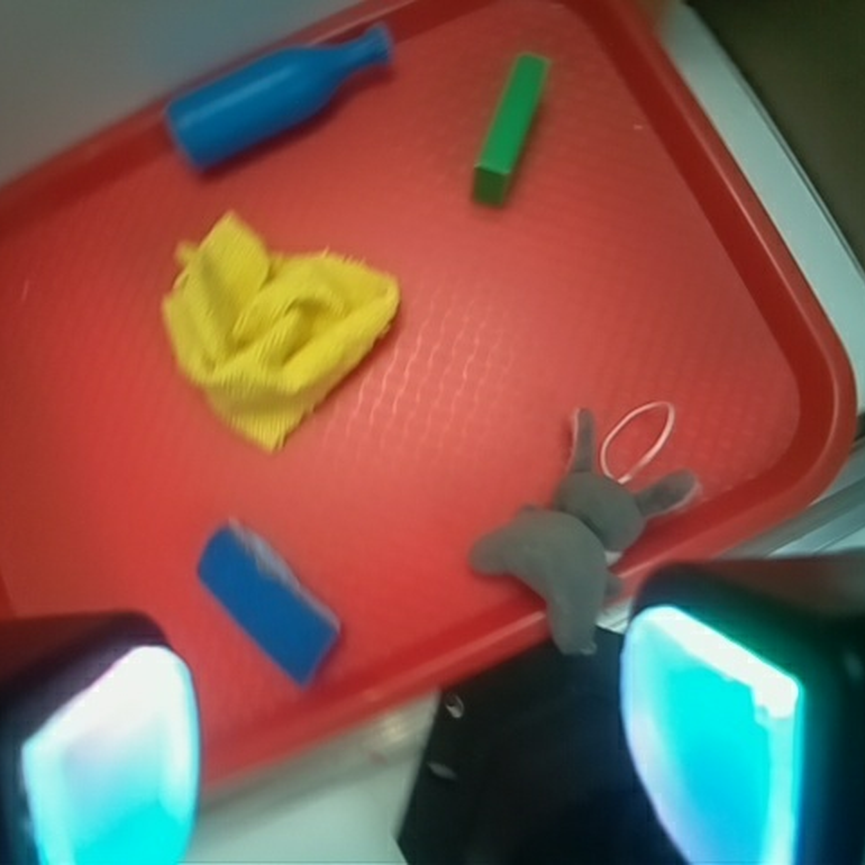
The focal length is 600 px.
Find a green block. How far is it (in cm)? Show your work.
Position in the image: (507, 134)
Edges: (483, 203), (535, 57)
Span in pixels = √((535 - 483)² + (203 - 57)²) = 155 px
Actual span ≈ 6.9 cm
Depth = focal length · actual span / span in pixels = 600 · 6.9 / 155 = 26.7 cm
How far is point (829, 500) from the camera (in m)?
0.254
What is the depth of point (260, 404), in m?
0.257
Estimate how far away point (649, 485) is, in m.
0.240
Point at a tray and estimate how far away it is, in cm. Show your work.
Position in the image: (631, 280)
Edges: (243, 160), (490, 662)
Span in pixels = √((490 - 243)² + (662 - 160)²) = 559 px
Actual span ≈ 26.0 cm
Depth = focal length · actual span / span in pixels = 600 · 26.0 / 559 = 27.9 cm
